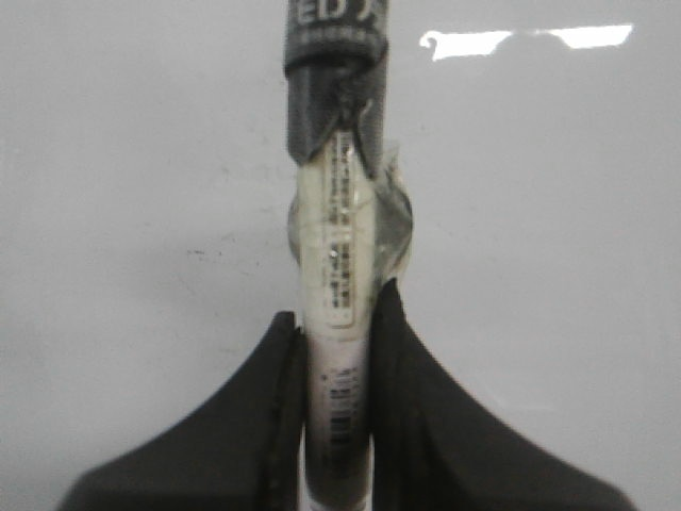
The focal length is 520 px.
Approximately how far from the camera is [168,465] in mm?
61

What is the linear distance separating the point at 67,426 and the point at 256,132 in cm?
17.4

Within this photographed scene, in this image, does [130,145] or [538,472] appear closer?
[538,472]

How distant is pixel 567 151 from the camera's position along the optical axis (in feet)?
0.690

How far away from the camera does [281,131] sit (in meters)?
0.216

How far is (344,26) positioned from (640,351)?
20.4cm

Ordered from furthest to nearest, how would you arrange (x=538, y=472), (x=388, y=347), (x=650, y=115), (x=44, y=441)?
(x=44, y=441) → (x=650, y=115) → (x=388, y=347) → (x=538, y=472)

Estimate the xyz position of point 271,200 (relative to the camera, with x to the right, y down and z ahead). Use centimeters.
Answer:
(-3.0, -1.3, 22.3)

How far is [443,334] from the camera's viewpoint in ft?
0.768

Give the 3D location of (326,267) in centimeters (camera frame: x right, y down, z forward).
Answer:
(-0.3, 0.7, 10.6)

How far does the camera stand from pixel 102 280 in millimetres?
237

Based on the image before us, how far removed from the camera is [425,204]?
21.9 cm

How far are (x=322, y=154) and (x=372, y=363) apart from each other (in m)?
0.045

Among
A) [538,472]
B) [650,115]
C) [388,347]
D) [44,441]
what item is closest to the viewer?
[538,472]

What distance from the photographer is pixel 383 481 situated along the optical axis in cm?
9.7

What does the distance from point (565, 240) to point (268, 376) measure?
0.548 feet

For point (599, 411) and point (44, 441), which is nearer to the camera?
point (599, 411)

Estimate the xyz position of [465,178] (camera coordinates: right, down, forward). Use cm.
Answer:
(5.1, -2.2, 21.6)

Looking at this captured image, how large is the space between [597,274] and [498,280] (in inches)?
1.59

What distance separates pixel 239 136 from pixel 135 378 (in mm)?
126

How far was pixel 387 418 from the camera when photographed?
0.095 metres

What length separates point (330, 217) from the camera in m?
0.105

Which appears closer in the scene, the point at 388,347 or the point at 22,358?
the point at 388,347
